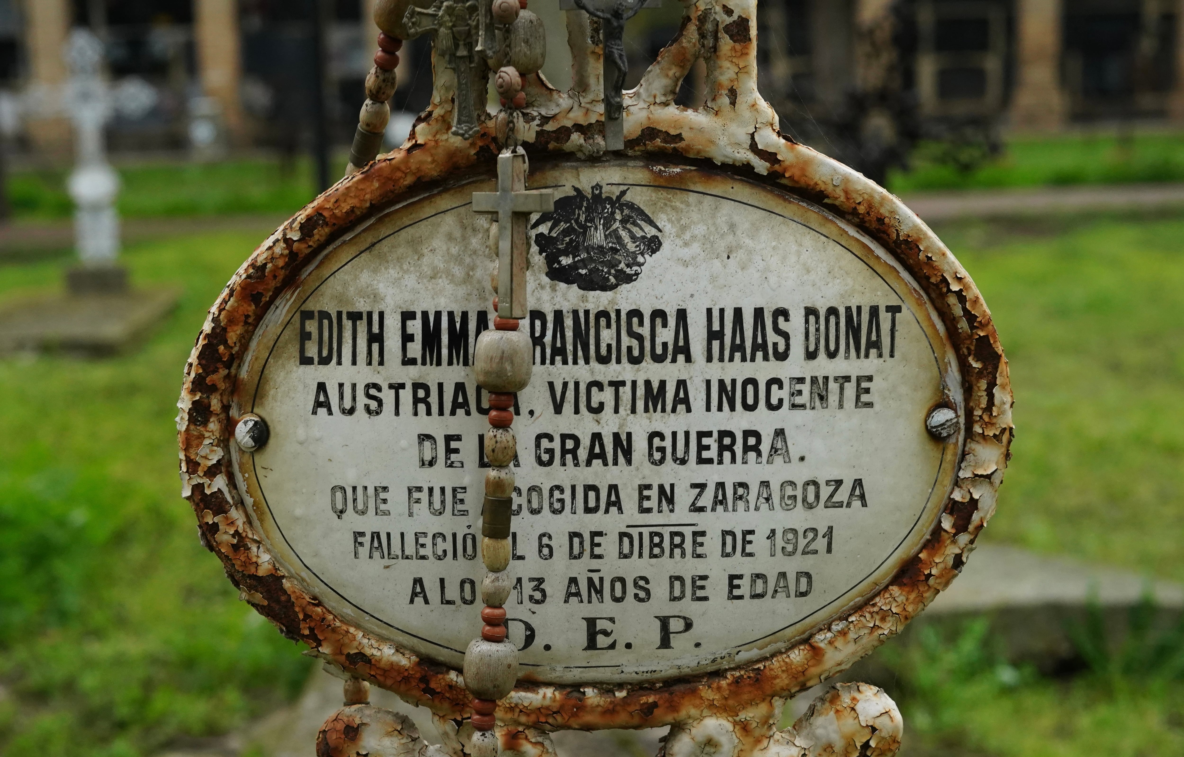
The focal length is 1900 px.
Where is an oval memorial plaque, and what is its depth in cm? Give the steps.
Position in the image: (617, 427)
Endpoints: (238, 451), (960, 409)
Size in the image = √((960 − 238)² + (451 − 409)²) = 723 px
True size ≈ 29.2 cm
Depth = focal length × true size ÷ size in the image = 1900 × 29.2 ÷ 723 = 76.7 cm
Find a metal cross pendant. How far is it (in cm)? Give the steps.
Position in the image: (513, 227)
Endpoints: (510, 317), (513, 149)
Size in the image = √((513 − 510)² + (317 − 149)²) = 168 px
True size ≈ 6.2 cm
Depth = focal length × true size ÷ size in the image = 1900 × 6.2 ÷ 168 = 70.1 cm
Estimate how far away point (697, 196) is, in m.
0.751
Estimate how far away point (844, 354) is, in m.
0.765
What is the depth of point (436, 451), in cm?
76.8
